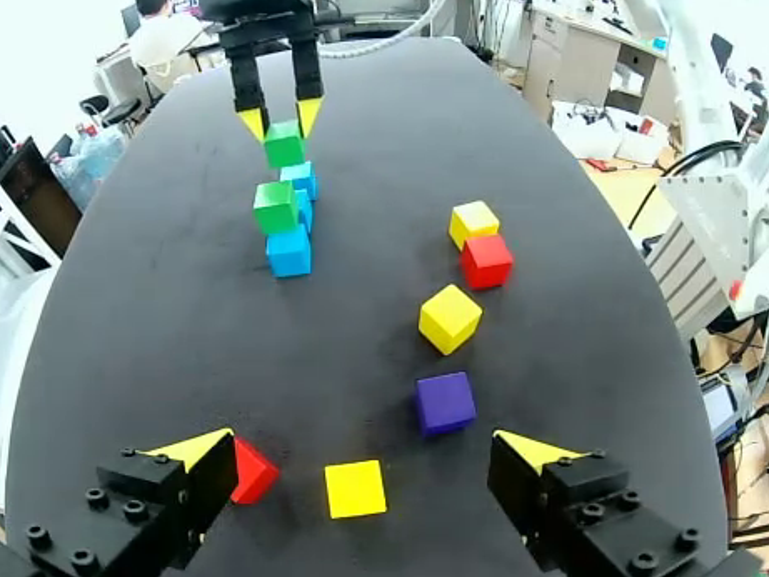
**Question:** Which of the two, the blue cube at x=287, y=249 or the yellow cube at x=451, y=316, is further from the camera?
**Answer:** The blue cube.

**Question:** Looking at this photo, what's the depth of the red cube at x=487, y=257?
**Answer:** Approx. 0.247 m.

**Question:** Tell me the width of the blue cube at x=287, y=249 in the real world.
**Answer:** Approx. 0.033 m.

